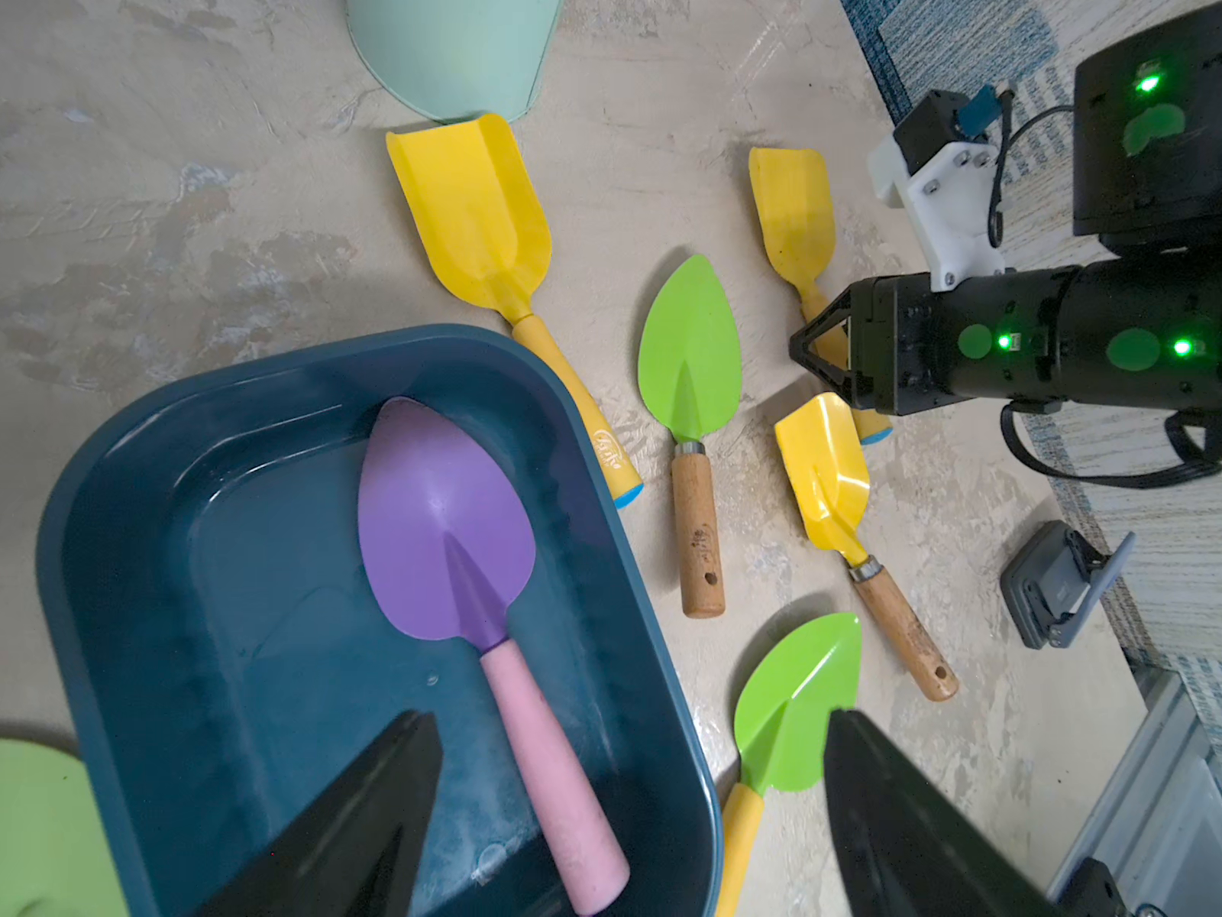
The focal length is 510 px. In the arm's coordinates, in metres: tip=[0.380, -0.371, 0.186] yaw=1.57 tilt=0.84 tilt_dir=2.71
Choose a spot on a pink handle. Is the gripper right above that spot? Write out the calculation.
Pink handle: at (553, 776)
Spot straight below the gripper: (494, 659)
Gap right in the image ≈ 0.024 m
Gap up in the image ≈ -0.041 m
Image right, in the arm's axes = (cos(yaw), sin(yaw)) = (cos(1.57), sin(1.57)) = (0.001, 1.000)
Image up, in the arm's axes = (-sin(yaw), cos(yaw)) = (-1.000, 0.001)
Move = gap right · image right + gap up · image up = 0.024 · (0.001, 1.000) + (-0.041) · (-1.000, 0.001) = (0.041, 0.024) m
New position = tip + move = (0.380, -0.371) + (0.041, 0.024) = (0.421, -0.347) m
Length of the move = √(0.041² + 0.024²) = 0.048 m
Lined up (within 0.02 m)? 0.048 ≥ 0.02, so no
